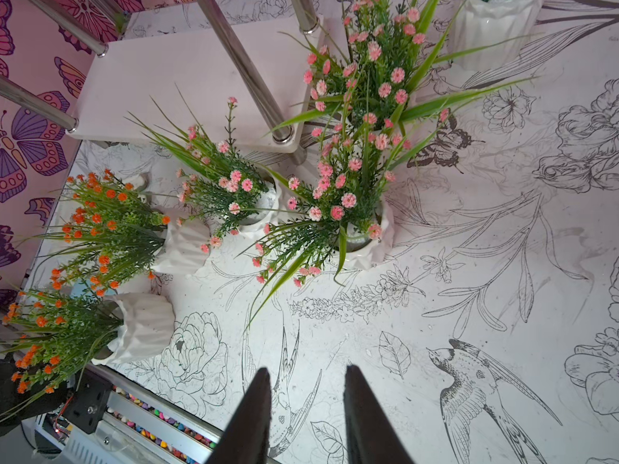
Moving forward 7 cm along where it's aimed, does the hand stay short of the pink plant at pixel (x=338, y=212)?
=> yes
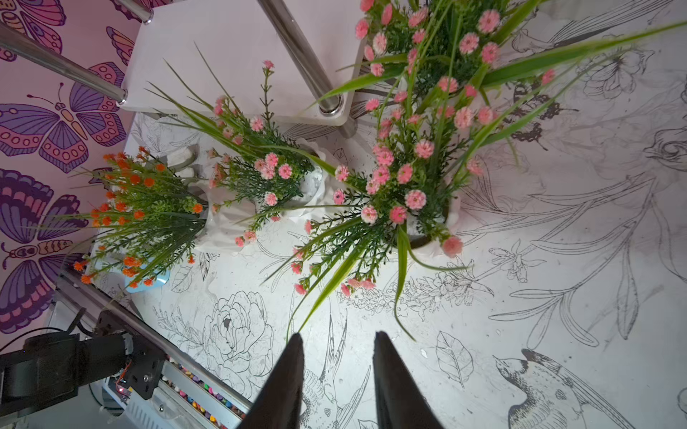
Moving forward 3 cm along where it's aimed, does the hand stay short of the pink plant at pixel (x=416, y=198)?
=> yes
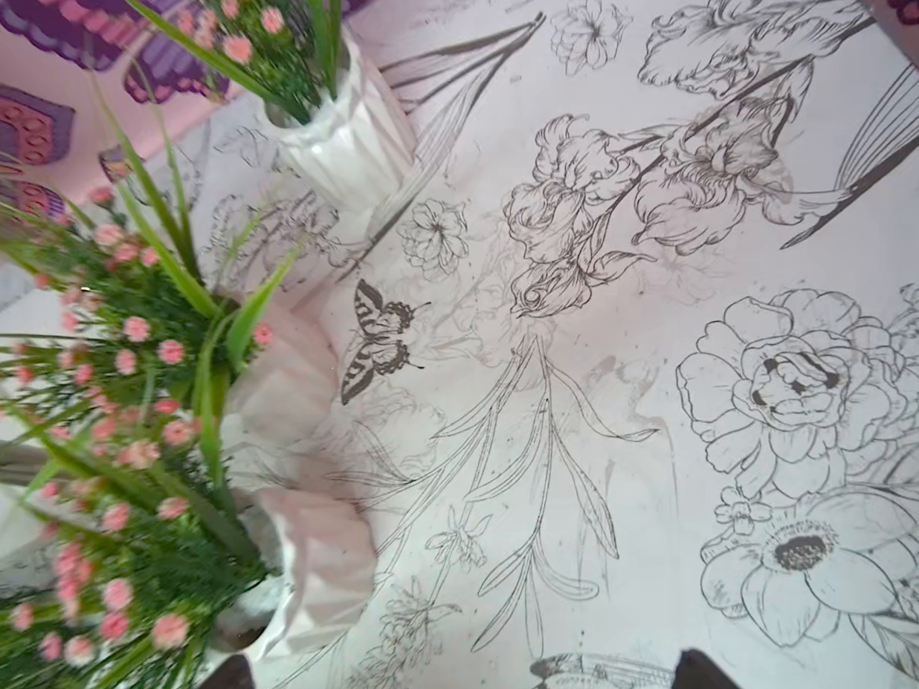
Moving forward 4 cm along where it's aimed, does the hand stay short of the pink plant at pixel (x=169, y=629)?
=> yes
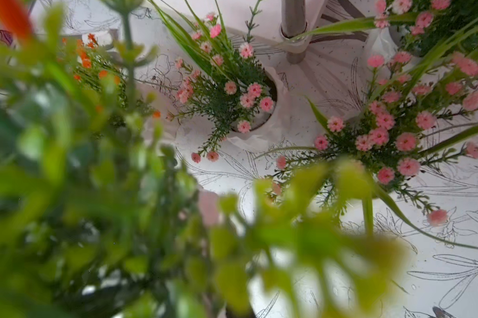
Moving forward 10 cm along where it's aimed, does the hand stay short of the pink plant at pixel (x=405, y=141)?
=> no
